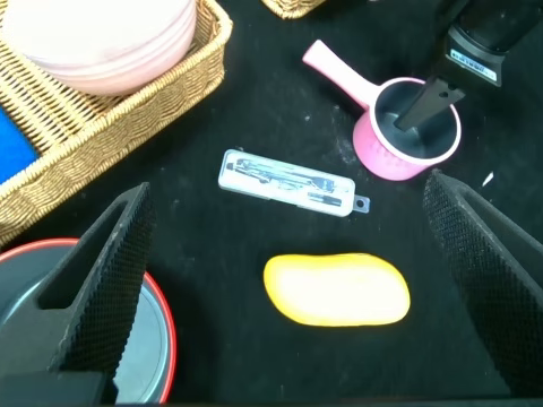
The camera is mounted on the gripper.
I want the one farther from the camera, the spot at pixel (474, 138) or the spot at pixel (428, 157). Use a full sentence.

Measured from the camera, the farther of the spot at pixel (474, 138) and the spot at pixel (428, 157) is the spot at pixel (474, 138).

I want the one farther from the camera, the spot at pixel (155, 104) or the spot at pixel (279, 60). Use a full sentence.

Measured from the camera, the farther of the spot at pixel (155, 104) and the spot at pixel (279, 60) is the spot at pixel (279, 60).

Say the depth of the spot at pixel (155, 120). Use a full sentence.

The distance from the camera to the spot at pixel (155, 120) is 0.319 m.

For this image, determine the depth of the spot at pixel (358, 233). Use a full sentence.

The z-distance from the camera to the spot at pixel (358, 233) is 0.346 m.

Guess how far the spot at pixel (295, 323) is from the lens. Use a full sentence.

The z-distance from the camera to the spot at pixel (295, 323) is 0.310 m.

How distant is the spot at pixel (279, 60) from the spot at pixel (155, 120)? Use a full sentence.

The spot at pixel (155, 120) and the spot at pixel (279, 60) sit about 0.153 m from each other.

